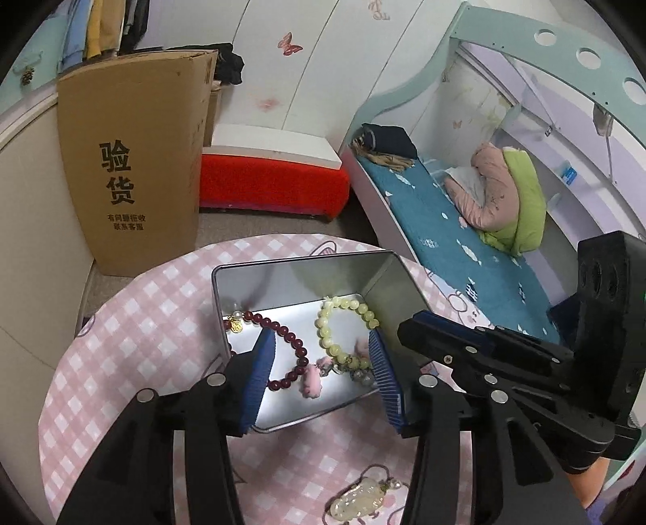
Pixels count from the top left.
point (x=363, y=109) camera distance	121.3 centimeters
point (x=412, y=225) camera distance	97.2 centimeters
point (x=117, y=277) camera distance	80.4 centimeters
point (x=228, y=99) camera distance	100.6 centimeters
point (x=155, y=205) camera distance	64.0 centimeters
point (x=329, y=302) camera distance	22.5 centimeters
